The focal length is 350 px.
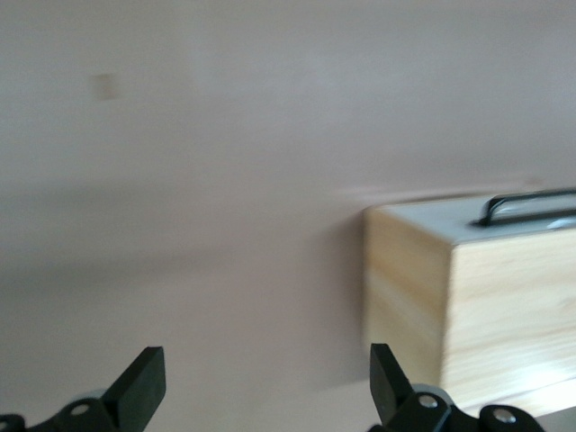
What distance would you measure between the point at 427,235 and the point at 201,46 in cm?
35.9

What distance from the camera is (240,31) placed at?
17.30 inches

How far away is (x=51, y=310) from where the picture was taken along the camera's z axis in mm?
470

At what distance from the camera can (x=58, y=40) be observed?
0.397 metres

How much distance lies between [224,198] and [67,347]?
0.306m

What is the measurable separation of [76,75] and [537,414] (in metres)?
0.711

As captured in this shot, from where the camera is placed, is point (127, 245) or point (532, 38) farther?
point (532, 38)

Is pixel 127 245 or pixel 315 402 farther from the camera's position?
pixel 315 402

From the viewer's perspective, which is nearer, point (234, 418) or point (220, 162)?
point (220, 162)

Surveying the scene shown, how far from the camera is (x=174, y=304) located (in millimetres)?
510

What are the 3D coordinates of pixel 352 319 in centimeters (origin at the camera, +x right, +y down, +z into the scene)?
(10.5, 17.1, 59.4)

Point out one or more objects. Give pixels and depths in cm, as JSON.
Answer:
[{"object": "box", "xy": [486, 307], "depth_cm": 38.6}]

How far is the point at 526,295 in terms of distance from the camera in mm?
395

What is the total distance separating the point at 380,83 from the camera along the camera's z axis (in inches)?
19.79

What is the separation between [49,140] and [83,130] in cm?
4.0

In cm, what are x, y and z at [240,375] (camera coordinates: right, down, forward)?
(-8.2, 25.4, 56.6)

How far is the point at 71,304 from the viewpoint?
1.555ft

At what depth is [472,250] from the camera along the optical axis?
363 millimetres
